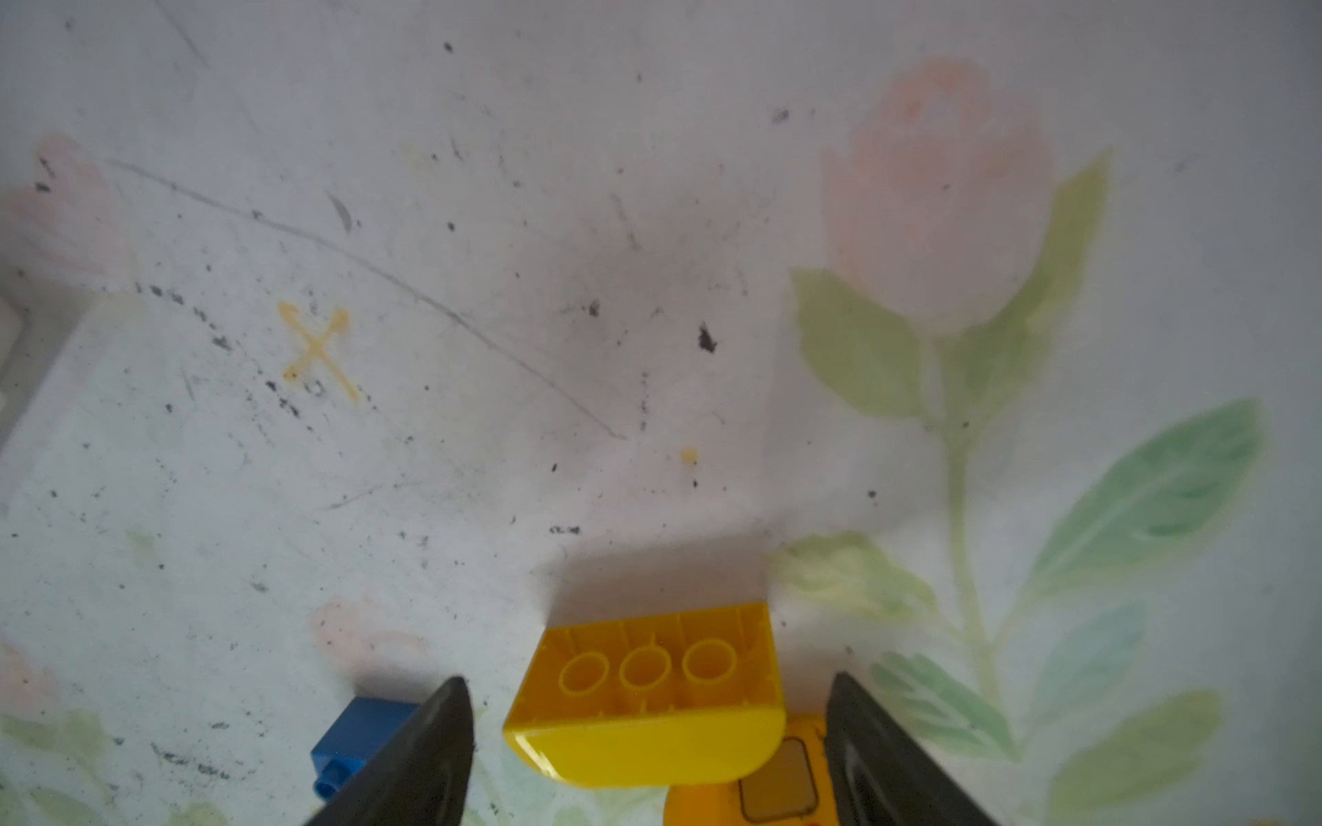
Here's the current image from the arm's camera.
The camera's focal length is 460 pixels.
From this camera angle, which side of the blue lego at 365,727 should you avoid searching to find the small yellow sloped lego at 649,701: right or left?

left

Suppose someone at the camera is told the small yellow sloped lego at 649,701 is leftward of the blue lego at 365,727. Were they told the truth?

no

